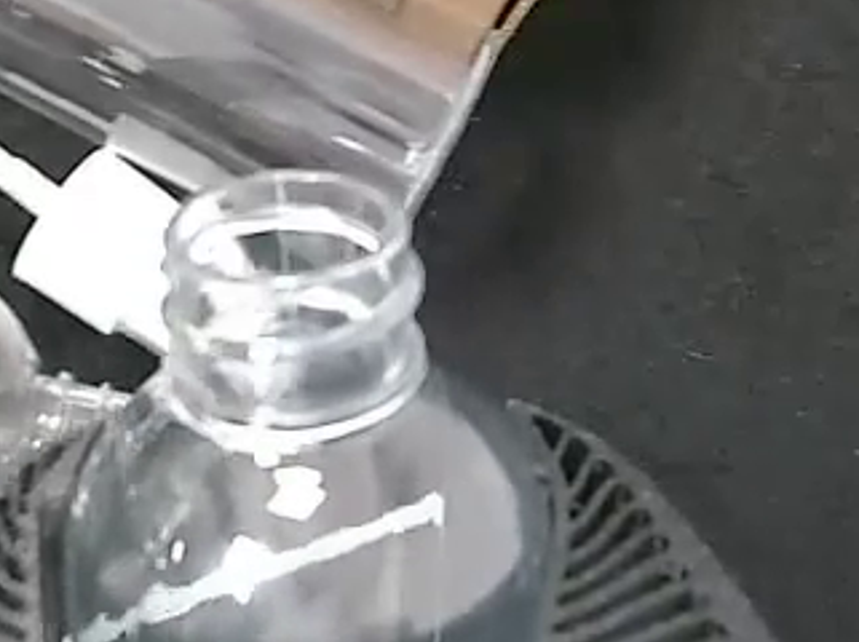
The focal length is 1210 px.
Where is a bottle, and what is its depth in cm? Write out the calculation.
Location: (306, 560)
Endpoints: (62, 563), (547, 563)
Span in pixels = 547 - 62 = 485 px
Real span ≈ 4.4 cm
Distance = focal length × real span / span in pixels = 1210 × 4.4 / 485 = 11.0 cm
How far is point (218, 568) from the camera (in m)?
0.11
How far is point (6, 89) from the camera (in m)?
0.18
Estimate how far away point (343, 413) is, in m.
0.11
